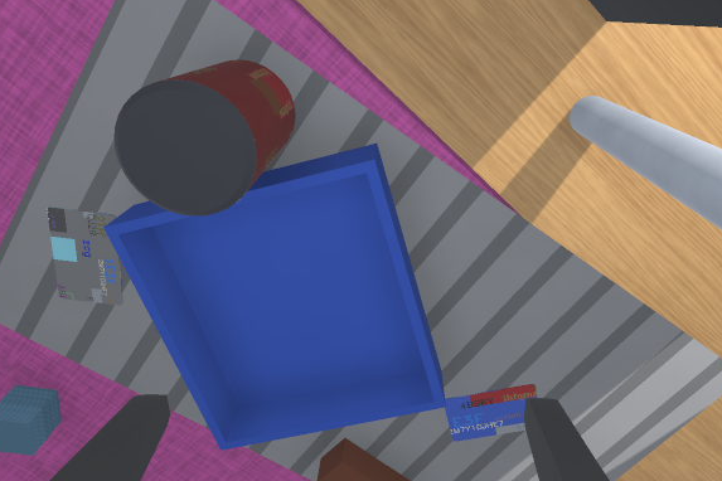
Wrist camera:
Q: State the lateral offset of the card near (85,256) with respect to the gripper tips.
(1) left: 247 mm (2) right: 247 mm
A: (1)
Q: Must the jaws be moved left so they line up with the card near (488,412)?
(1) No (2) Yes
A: (1)
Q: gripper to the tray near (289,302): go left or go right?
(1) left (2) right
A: (1)
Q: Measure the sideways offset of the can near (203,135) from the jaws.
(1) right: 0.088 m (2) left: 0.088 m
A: (2)
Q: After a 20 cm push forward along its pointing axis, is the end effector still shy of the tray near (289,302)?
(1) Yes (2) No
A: (1)
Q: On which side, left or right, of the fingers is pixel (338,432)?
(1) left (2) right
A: (1)
